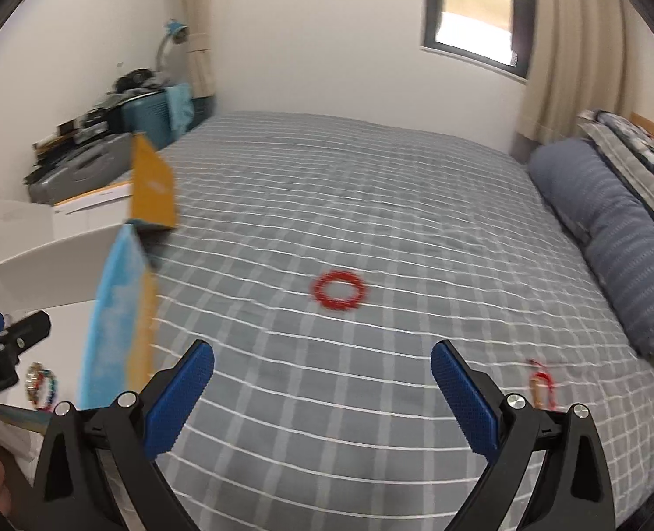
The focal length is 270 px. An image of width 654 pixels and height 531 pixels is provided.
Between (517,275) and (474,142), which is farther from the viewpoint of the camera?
(474,142)

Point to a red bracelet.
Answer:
(339, 290)

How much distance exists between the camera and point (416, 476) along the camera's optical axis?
185 millimetres

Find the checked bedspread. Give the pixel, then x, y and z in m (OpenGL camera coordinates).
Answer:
[362, 181], at (0.094, 0.222, -0.685)

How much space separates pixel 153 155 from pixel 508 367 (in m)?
0.584

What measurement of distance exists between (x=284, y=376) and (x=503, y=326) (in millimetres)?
311

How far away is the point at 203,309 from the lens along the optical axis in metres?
0.323

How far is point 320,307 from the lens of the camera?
0.343 meters

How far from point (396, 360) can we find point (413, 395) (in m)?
0.047

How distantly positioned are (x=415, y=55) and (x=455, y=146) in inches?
16.68

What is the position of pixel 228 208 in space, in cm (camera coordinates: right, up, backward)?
(-20.9, 12.2, -54.1)

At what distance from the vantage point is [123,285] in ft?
0.731

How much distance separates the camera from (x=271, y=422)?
228mm

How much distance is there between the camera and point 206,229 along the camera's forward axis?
0.472 m

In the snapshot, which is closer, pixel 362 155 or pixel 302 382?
pixel 302 382

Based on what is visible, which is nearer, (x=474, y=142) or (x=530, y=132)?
(x=530, y=132)

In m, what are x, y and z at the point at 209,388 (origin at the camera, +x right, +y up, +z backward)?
(-0.125, -0.130, -0.245)

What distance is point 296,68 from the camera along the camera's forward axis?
3.128ft

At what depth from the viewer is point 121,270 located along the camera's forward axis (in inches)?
8.81
